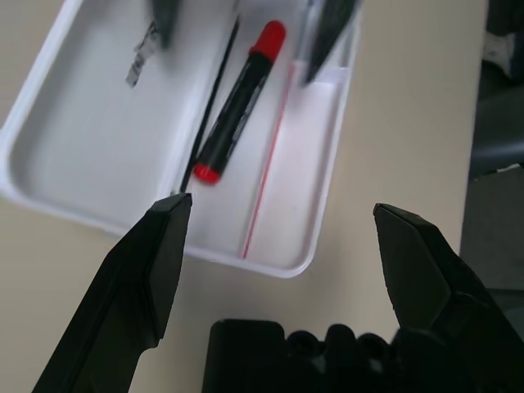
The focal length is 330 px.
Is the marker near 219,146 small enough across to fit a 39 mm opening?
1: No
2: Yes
2

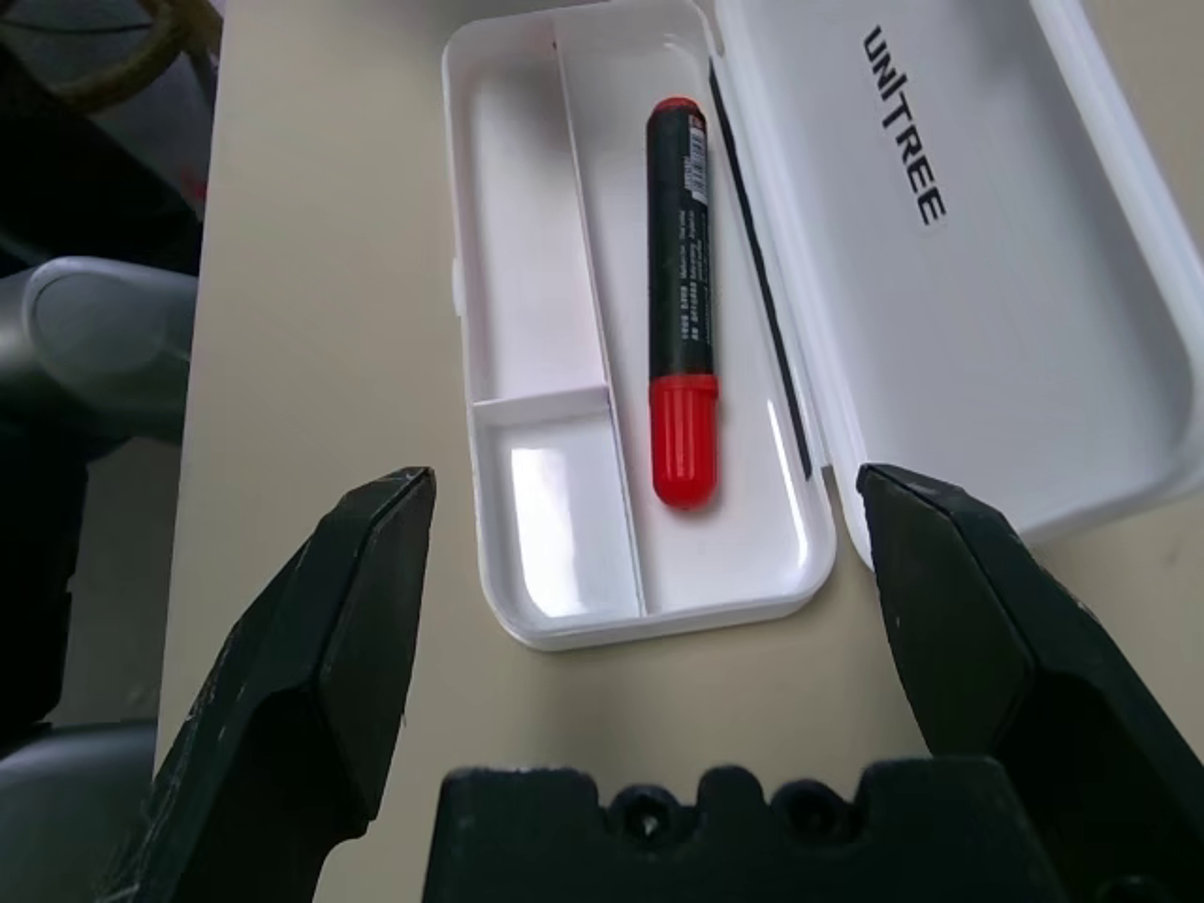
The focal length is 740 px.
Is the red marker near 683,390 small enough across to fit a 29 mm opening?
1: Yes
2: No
1

